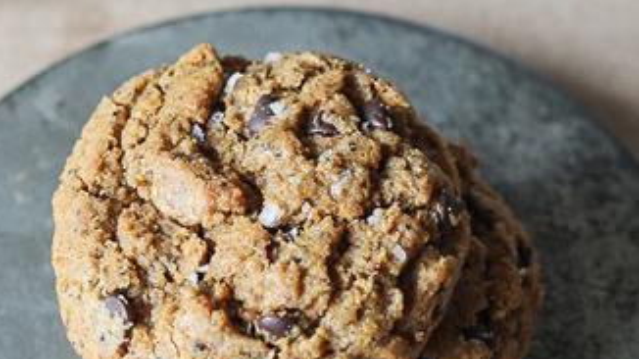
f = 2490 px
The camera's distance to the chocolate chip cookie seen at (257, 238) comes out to 42.8 cm.
